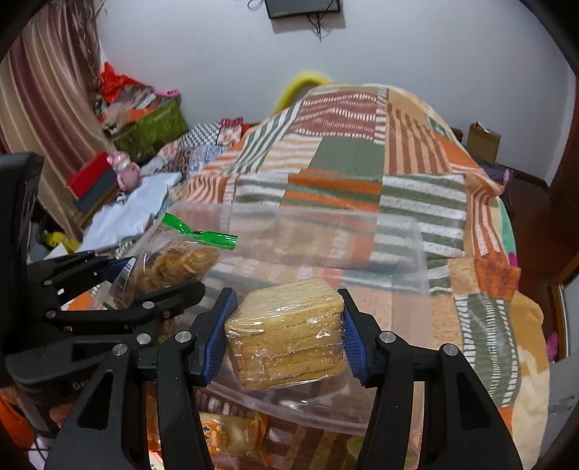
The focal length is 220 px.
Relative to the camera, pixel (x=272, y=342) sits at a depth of 9.0 centimetres.
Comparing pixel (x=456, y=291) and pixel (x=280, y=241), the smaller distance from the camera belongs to pixel (x=456, y=291).
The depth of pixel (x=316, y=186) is 27.3 centimetres.
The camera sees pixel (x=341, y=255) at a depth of 24.0 centimetres.
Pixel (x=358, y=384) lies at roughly 13.9 centimetres from the camera.
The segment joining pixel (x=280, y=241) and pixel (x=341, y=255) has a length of 7.3 centimetres.
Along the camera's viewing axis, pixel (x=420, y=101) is 44.8 centimetres out.
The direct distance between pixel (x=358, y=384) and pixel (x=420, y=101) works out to 66.9 centimetres.
